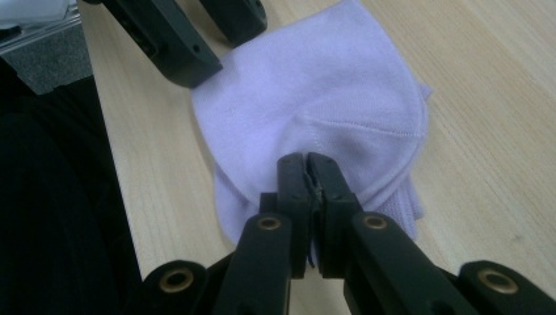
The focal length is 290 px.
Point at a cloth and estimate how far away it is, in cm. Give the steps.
Pixel: (315, 84)
Opposite edges: (198, 124), (427, 117)
Size in pixels = sqrt((427 - 198)^2 + (124 - 117)^2) = 229 px
True size ≈ 7.6 cm
Distance from the camera = focal length * true size / size in pixels = 290 * 7.6 / 229 = 9.6 cm
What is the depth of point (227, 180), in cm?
9.9
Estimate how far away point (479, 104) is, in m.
0.127
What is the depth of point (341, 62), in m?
0.097
